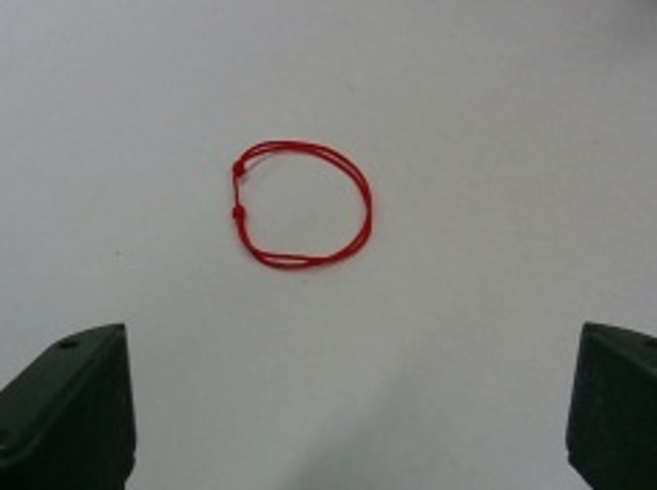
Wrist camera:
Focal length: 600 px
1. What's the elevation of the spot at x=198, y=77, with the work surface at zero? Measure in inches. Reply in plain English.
It's 0.0 inches up.
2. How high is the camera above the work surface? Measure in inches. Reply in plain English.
The camera is at 6.0 inches.
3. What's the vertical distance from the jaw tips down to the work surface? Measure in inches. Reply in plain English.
The drop is 2.0 inches.
